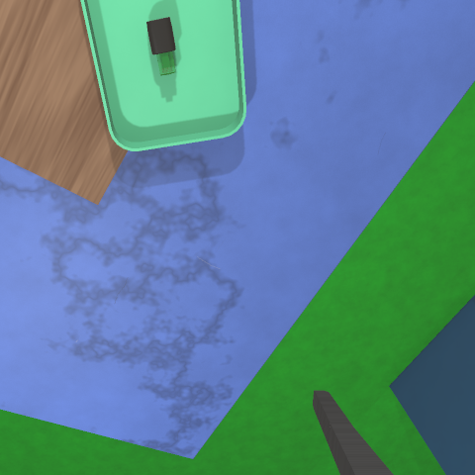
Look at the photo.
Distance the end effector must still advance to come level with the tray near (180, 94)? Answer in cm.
25.2 centimeters
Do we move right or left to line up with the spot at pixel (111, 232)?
Left
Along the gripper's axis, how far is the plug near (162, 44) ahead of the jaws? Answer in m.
0.230 meters
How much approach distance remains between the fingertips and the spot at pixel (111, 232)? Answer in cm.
27.3 centimeters
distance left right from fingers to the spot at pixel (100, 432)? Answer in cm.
Left: 8.7 centimeters
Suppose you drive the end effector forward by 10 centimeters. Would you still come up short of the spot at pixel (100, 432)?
Yes
